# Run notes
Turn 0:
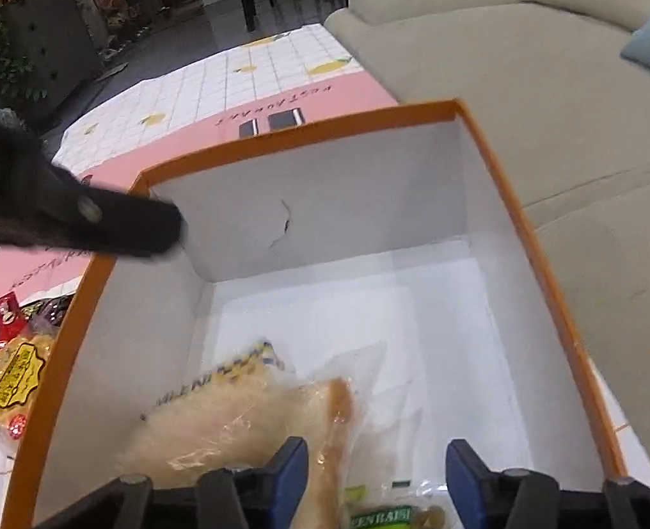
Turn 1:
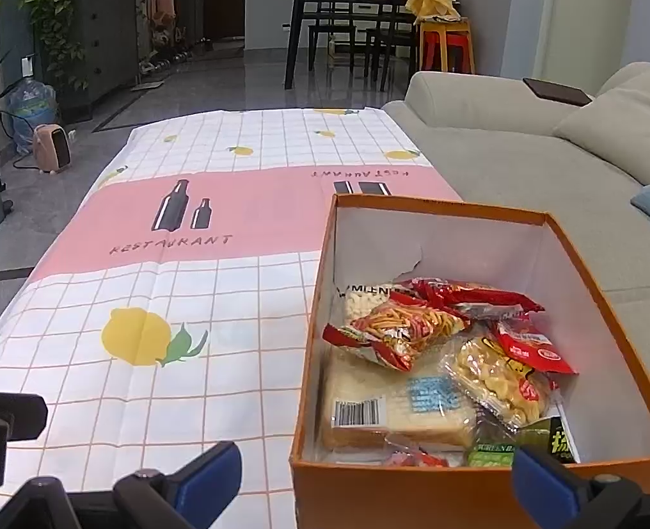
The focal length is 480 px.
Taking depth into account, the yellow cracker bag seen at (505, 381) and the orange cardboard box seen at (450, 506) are 12.8 cm apart.
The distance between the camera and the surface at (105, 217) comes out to 67.2 cm.
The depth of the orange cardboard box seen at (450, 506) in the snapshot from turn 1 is 21.1 cm.
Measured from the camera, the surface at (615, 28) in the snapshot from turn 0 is 59.8 cm away.
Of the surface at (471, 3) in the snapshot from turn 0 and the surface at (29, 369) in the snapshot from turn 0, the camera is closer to the surface at (29, 369) in the snapshot from turn 0.
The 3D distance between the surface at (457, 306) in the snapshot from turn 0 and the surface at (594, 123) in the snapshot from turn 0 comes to 28.6 cm.
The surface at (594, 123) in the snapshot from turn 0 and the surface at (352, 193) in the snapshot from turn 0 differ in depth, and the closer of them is the surface at (352, 193) in the snapshot from turn 0.
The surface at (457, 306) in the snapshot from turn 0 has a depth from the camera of 29.3 cm.
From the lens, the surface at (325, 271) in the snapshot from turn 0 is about 34.7 cm away.
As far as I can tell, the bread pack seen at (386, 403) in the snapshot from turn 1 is 33.1 cm from the camera.
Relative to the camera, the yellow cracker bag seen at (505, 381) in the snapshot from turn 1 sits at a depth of 31.4 cm.
